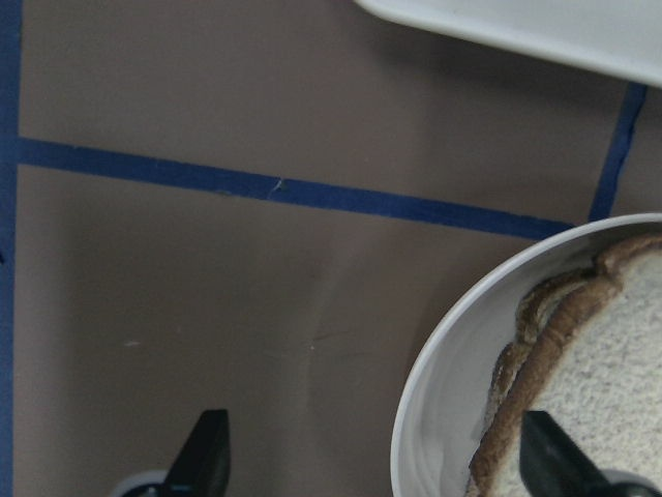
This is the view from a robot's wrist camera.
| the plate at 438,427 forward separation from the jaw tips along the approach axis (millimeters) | 57 |
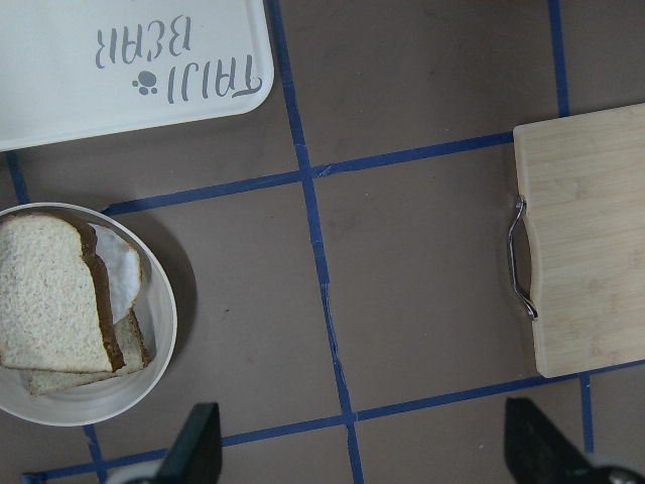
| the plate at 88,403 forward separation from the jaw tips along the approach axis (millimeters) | 253 |
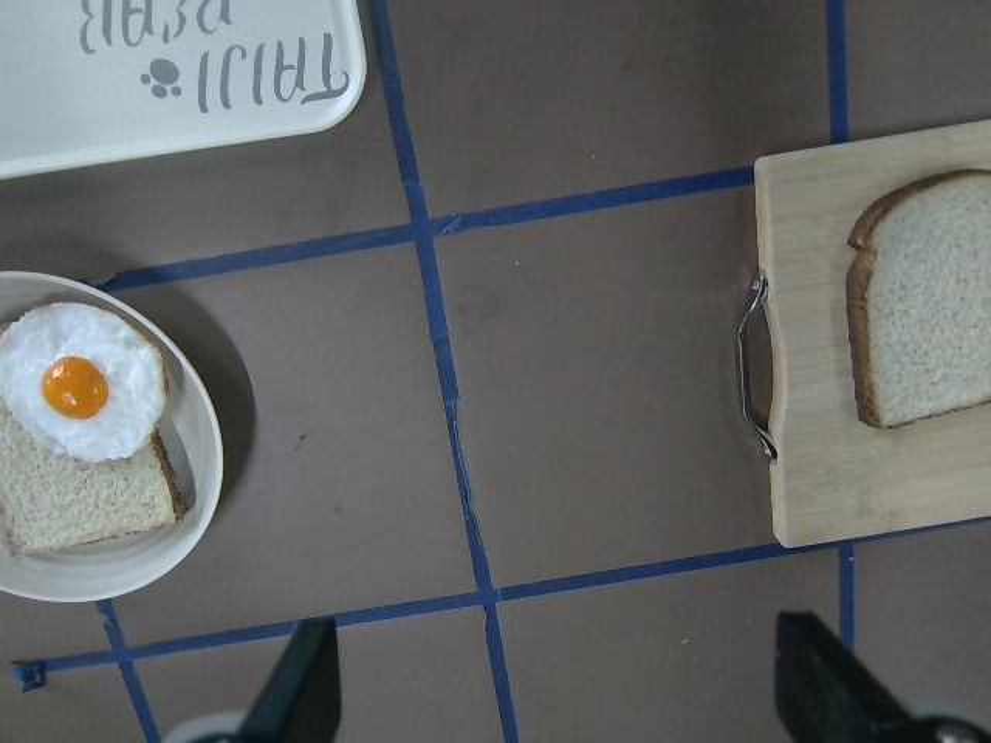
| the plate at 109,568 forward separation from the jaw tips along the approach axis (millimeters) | 270 |
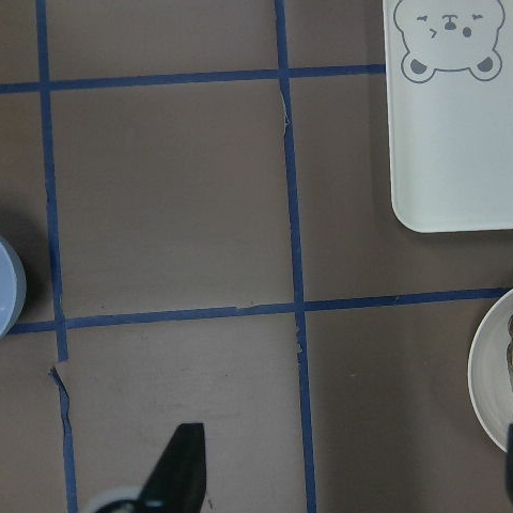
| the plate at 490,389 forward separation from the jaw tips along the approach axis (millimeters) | 337 |
